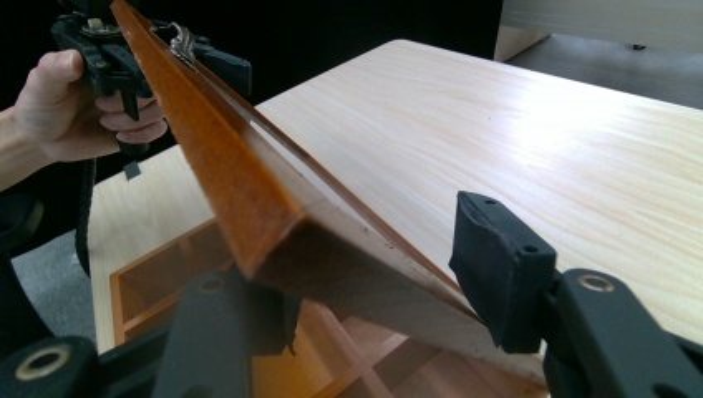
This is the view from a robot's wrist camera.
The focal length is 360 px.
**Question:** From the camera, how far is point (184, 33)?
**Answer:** I'd estimate 28.9 cm.

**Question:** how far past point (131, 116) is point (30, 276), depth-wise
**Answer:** Estimated 127.1 cm.

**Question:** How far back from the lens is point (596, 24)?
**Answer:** Point (596, 24) sits about 150.1 cm away.

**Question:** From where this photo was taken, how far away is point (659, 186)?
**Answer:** About 31.3 cm.

